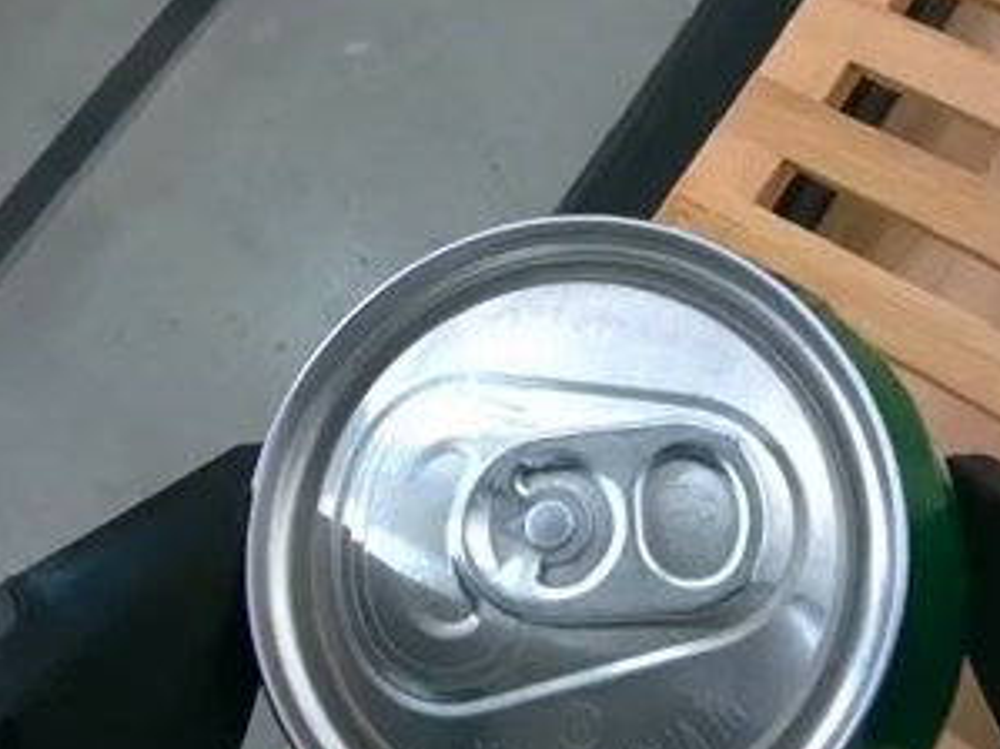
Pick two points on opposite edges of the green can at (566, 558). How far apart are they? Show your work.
Real span ≈ 5.9 cm
Edges: (245, 558), (961, 558)
Apparent span = 961 - 245 = 716 px
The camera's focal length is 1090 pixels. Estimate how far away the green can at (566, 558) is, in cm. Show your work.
Distance from the camera = focal length × real span / apparent span = 1090 × 5.9 / 716 = 9.0 cm
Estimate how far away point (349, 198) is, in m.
1.41
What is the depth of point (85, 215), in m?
1.49
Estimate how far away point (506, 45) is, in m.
1.44
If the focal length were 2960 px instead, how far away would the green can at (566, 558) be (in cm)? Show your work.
Distance from the camera = focal length × real span / apparent span = 2960 × 5.9 / 716 = 24.4 cm
